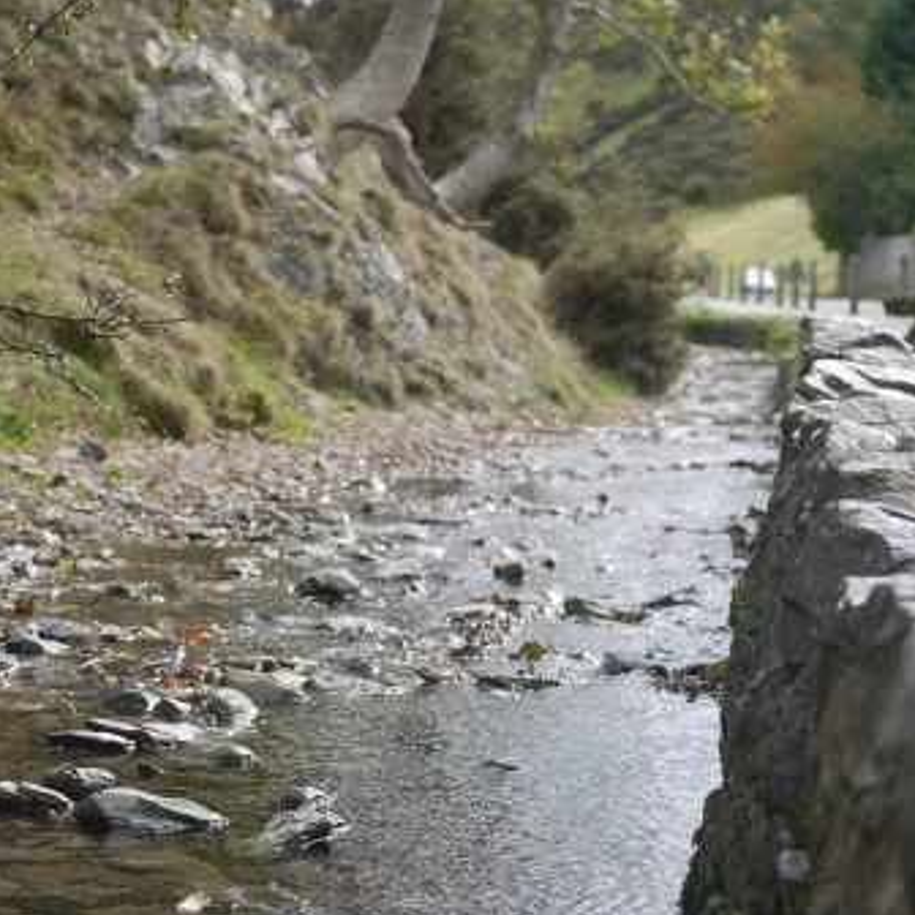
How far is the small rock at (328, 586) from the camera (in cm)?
887.5
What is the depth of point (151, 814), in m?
4.95
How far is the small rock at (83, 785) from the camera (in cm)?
523.0
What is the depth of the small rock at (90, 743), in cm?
577.0
